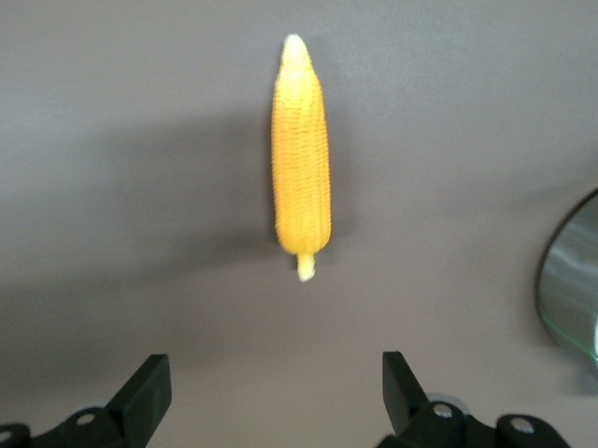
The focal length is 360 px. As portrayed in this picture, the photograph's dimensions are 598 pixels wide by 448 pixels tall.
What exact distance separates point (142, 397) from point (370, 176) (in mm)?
265

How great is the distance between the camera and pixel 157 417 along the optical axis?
0.449 ft

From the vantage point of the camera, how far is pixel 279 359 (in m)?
0.402

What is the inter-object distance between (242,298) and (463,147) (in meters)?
0.260

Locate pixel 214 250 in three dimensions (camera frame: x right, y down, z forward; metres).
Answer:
(-0.086, 0.025, 0.358)

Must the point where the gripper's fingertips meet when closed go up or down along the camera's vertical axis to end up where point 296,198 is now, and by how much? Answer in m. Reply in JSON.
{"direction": "up", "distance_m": 0.082}

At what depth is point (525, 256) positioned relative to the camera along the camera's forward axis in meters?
0.364

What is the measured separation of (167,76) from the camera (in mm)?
305

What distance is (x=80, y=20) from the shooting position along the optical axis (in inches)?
11.42

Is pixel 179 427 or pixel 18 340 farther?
pixel 179 427

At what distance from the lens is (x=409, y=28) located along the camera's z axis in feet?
0.969

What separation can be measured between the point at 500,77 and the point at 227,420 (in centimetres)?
46.2

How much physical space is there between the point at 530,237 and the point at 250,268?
28.1 centimetres

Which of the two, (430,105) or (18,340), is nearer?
(430,105)

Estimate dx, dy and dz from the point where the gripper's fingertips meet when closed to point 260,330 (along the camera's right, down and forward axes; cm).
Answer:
(-3.3, 5.4, 22.5)

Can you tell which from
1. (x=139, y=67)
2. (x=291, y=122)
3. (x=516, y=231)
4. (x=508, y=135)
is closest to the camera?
(x=291, y=122)

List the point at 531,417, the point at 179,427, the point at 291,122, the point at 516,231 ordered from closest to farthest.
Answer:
the point at 531,417 → the point at 291,122 → the point at 516,231 → the point at 179,427

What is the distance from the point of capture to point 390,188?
0.339m

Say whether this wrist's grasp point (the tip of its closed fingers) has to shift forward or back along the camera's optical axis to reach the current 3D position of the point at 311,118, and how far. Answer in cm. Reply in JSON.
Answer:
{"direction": "forward", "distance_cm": 11.9}

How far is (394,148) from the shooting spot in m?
0.328

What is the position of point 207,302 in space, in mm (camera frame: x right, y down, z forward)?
(-97, 81, 377)

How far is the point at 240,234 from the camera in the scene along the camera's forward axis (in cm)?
35.3

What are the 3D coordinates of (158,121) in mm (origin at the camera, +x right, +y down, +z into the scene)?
(-126, -91, 317)

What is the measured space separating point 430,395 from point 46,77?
505 millimetres

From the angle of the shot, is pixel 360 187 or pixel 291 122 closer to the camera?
pixel 291 122

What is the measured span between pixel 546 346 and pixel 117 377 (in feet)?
1.590

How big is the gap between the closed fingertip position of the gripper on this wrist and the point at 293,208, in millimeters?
159
